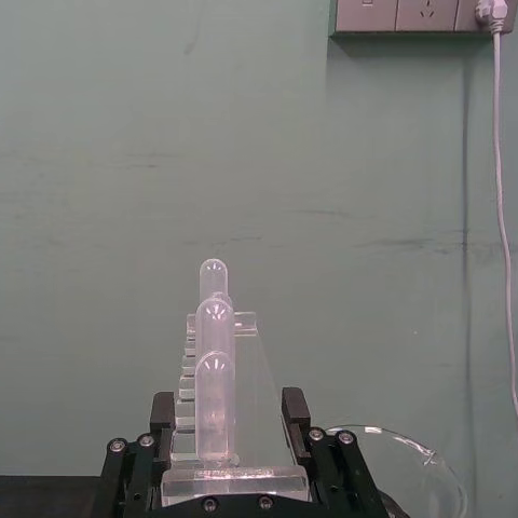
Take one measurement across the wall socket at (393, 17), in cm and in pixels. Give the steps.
Physical size ≈ 20.4 cm
Endpoints: (330, 17), (475, 17)
Size in pixels = 475 − 330 = 145 px
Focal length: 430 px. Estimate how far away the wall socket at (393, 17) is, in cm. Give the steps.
Distance from the camera = focal length × physical size ÷ size in pixels = 430 × 20.4 ÷ 145 = 60.5 cm
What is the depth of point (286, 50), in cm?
63.4
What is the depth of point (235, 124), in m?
0.658
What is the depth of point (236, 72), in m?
0.641
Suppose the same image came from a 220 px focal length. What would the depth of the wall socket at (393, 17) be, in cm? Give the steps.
Distance from the camera = focal length × physical size ÷ size in pixels = 220 × 20.4 ÷ 145 = 31.0 cm
